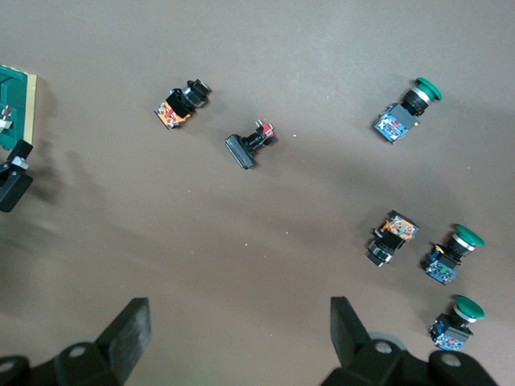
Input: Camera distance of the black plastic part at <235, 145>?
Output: Roughly 418 mm
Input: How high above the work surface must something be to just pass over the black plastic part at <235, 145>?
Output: Roughly 30 mm
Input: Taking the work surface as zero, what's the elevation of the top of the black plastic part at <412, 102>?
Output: Roughly 25 mm
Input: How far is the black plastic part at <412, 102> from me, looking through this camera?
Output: Roughly 371 mm
